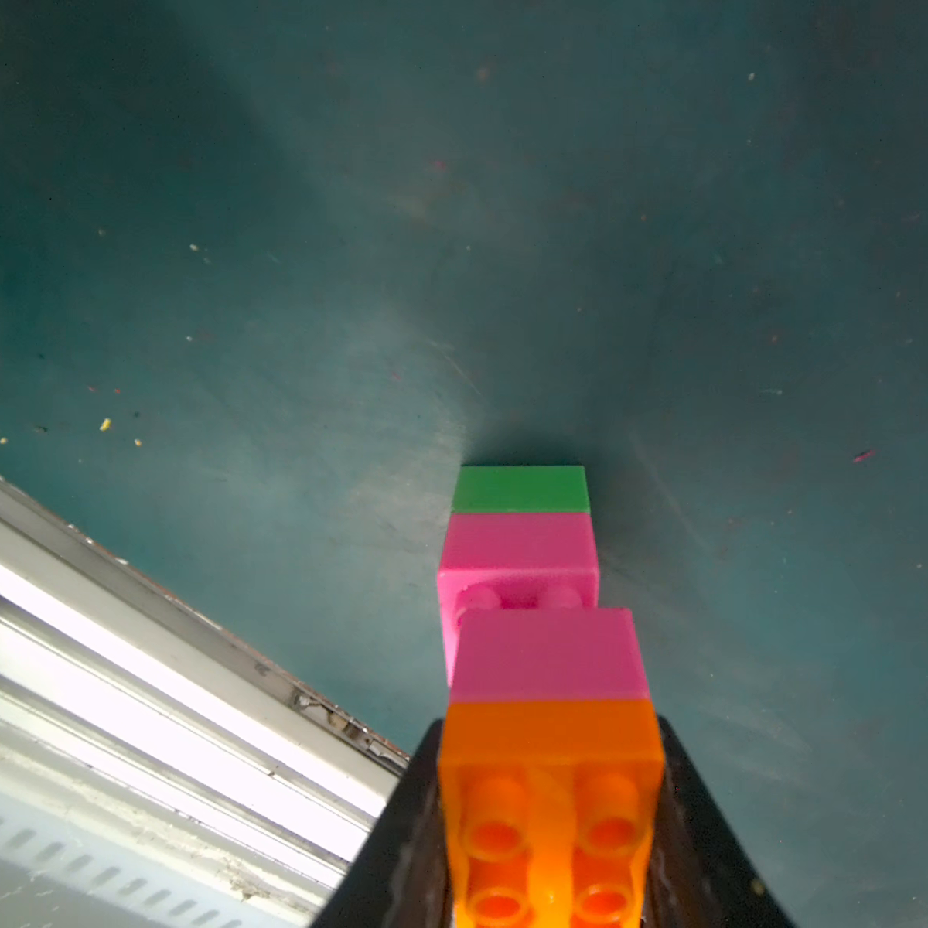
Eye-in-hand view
(1) Imagine the robot picked up the orange brick @ (547, 747) and placed it at the green brick @ (522, 488). Would it have moved the object closer to the camera or farther from the camera?
A. farther
B. closer
Solution: A.
(2) width of the magenta brick @ (547, 656) less than 0.032 m?
A. Yes
B. No
Solution: A.
(3) With the green brick @ (522, 488) as the destination, does the magenta brick @ (547, 656) travel closer to the camera or farther from the camera?
A. farther
B. closer
Solution: A.
